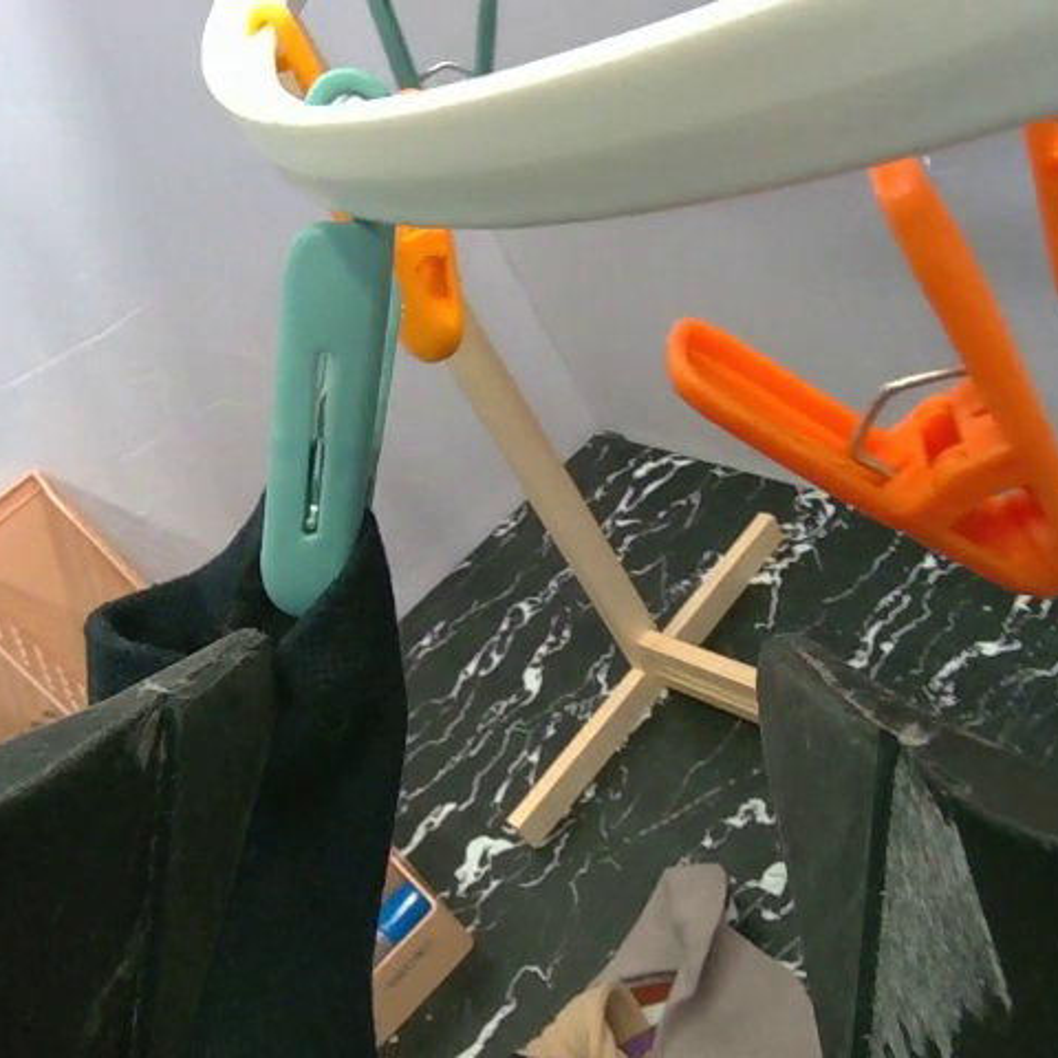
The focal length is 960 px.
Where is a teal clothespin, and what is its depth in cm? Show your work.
Location: (329, 422)
Opposite edges: (316, 600), (346, 224)
Size in pixels = √((346 - 316)² + (600 - 224)²) = 377 px
True size ≈ 5.3 cm
Distance = focal length · true size / size in pixels = 960 · 5.3 / 377 = 13.5 cm
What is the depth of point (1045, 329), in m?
0.471
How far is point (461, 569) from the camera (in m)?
0.826
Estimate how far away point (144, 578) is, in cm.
65.3
